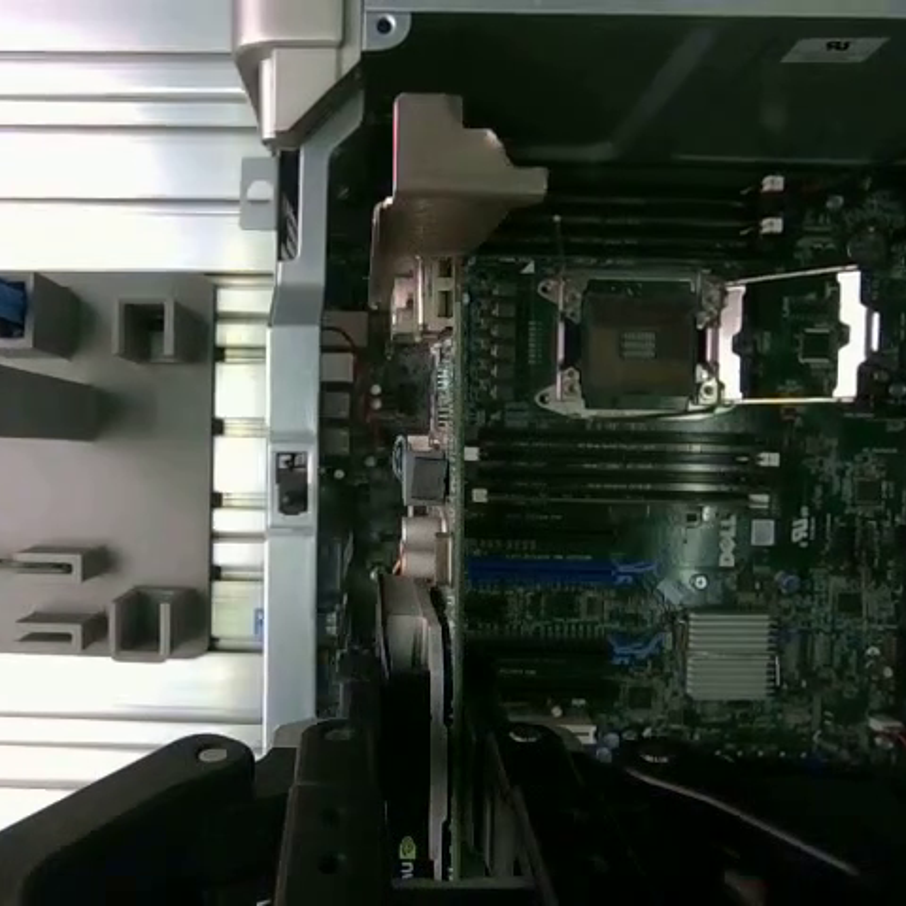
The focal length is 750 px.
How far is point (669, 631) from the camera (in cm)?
38.0
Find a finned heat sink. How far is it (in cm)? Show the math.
Pixel: (729, 657)
Endpoints: (728, 612), (728, 701)
Apparent size = 701 − 612 = 89 px
Physical size ≈ 4.6 cm
Distance = focal length × physical size / apparent size = 750 × 4.6 / 89 = 38.8 cm
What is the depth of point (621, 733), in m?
0.38
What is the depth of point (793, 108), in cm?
31.5
